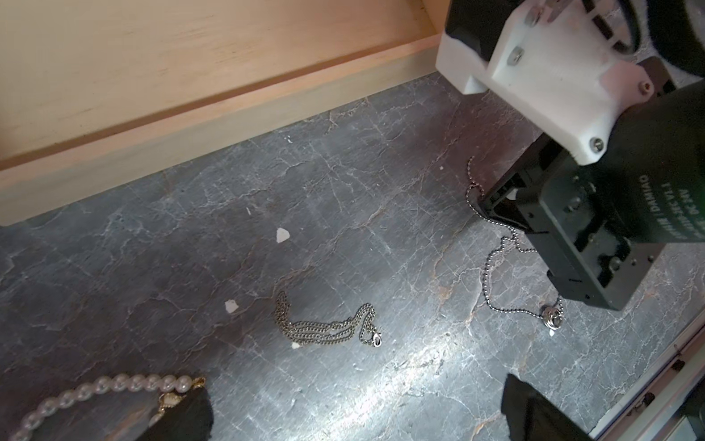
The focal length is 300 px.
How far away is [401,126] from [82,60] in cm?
19.5

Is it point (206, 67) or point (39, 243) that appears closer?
point (39, 243)

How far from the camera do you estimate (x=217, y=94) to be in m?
0.192

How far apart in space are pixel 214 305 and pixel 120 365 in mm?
52

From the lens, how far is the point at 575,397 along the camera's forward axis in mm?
225

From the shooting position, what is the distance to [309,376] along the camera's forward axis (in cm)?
18.1

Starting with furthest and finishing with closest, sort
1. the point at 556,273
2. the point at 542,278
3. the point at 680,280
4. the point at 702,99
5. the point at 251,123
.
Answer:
the point at 680,280 > the point at 542,278 > the point at 251,123 > the point at 556,273 > the point at 702,99

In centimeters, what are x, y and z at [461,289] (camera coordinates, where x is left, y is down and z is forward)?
(-7.9, 4.7, 21.6)

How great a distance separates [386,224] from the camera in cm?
20.9

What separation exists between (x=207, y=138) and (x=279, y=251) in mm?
72

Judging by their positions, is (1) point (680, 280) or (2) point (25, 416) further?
(1) point (680, 280)

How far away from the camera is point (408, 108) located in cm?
22.9

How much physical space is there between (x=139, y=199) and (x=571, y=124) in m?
0.219

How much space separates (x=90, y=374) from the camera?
0.156 m

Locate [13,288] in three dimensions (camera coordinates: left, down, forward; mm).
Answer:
(169, 32, 154)

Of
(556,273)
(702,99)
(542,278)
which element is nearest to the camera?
(702,99)

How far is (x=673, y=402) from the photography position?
0.810ft

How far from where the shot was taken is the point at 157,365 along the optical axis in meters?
0.163

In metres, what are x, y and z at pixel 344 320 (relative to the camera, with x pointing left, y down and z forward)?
(0.005, 0.060, 0.192)

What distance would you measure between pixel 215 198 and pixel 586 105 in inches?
7.56

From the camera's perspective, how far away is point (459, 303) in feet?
0.701

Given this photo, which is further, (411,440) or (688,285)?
(688,285)

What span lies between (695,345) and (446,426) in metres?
0.264
